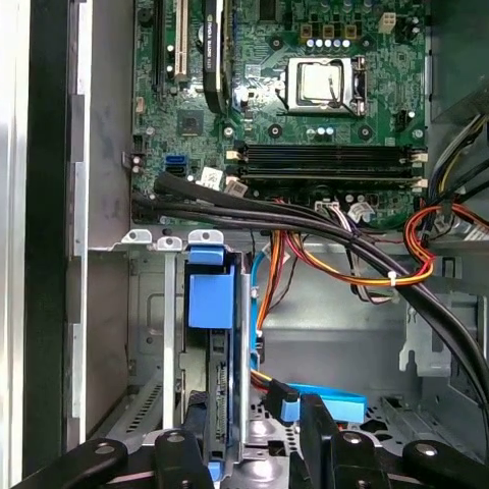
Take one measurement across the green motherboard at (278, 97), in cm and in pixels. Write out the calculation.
Physical span ≈ 24.4 cm
Endpoints: (136, 97), (424, 97)
Span in the image = 424 − 136 = 288 px
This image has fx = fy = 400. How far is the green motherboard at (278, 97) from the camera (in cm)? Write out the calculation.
Distance from the camera = focal length × physical span / span in the image = 400 × 24.4 / 288 = 33.9 cm
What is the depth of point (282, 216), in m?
0.271
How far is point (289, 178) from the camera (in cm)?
31.2
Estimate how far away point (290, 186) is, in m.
0.324
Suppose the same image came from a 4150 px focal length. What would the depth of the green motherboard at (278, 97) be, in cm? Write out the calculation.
Distance from the camera = focal length × physical span / span in the image = 4150 × 24.4 / 288 = 351.6 cm
